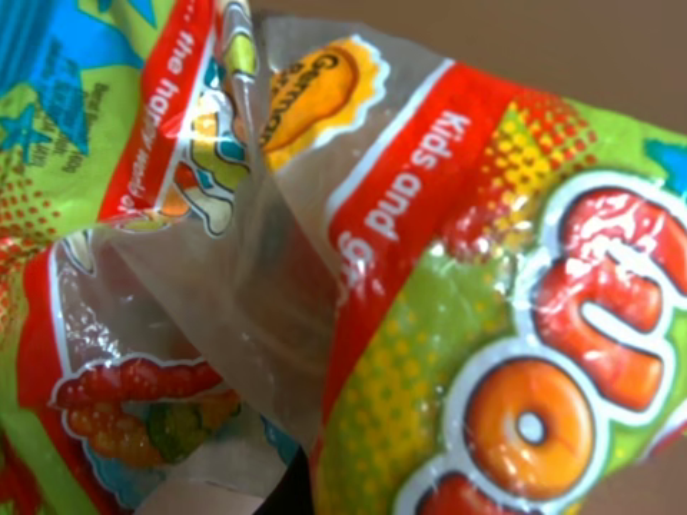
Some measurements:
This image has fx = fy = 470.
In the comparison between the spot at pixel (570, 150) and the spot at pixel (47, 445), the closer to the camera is the spot at pixel (570, 150).
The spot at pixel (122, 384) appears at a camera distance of 11.4 centimeters.
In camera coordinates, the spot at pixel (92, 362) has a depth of 11.4 centimeters.
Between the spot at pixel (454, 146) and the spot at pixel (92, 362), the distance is 9.9 centimeters.
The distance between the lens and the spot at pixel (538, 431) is 5.2 centimeters.
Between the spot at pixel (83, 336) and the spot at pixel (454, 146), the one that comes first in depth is the spot at pixel (454, 146).
